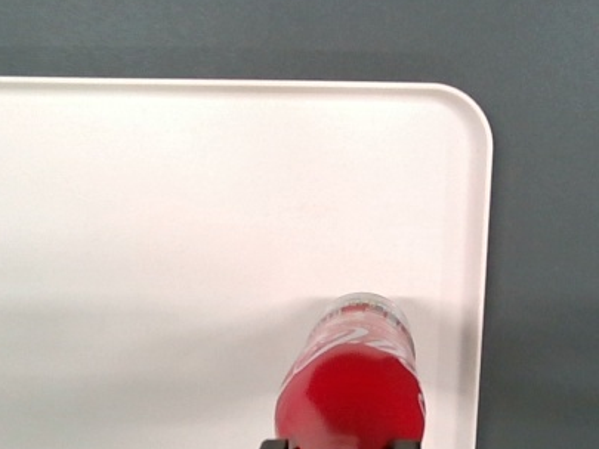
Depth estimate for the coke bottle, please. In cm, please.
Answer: 16.5 centimetres
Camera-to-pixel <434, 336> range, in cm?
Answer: 33.7 centimetres
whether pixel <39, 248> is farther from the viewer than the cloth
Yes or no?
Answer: The camera can't see the cloth from here.
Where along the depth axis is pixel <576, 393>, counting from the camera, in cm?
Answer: 33.0 centimetres
